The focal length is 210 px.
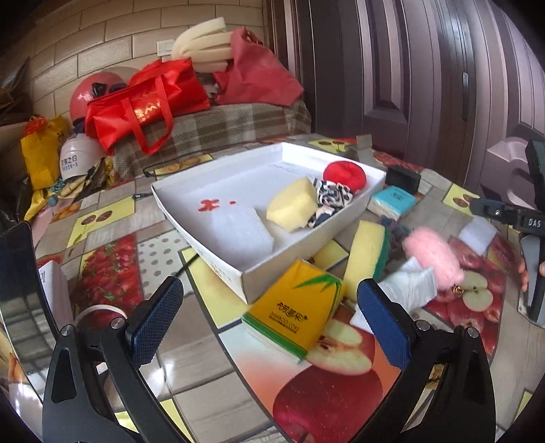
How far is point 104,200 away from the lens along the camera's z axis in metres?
0.36

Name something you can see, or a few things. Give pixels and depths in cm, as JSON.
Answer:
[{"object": "red plush ball", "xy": [344, 174], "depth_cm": 27.9}, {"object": "white cardboard tray box", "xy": [191, 222], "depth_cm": 26.5}, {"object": "black-and-white patterned cloth", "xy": [332, 198], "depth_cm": 22.4}, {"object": "teal tissue pack", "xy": [392, 202], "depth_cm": 24.5}, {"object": "yellow-and-green scouring sponge", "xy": [366, 254], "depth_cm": 14.7}, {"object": "yellow paper tissue pack", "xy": [295, 310], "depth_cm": 13.4}]

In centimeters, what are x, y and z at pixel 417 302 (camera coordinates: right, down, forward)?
(11.8, 6.3, 12.9)

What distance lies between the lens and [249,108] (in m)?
0.62

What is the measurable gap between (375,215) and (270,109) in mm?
549

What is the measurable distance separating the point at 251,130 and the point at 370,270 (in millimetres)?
636

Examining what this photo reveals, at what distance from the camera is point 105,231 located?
26.6 cm

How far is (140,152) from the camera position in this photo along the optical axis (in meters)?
0.52

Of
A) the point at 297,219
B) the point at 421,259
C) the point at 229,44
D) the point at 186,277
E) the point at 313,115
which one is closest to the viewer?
the point at 421,259

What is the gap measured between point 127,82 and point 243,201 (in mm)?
708

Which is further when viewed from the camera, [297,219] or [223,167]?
[223,167]

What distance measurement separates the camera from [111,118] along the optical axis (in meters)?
0.41

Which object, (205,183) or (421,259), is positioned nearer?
(421,259)

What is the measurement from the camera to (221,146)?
2.116 feet

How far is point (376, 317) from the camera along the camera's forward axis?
8.2cm

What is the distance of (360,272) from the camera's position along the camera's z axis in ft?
0.49

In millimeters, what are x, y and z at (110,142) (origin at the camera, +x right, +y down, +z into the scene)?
(-458, -232, 440)

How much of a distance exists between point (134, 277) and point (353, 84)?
0.97 meters
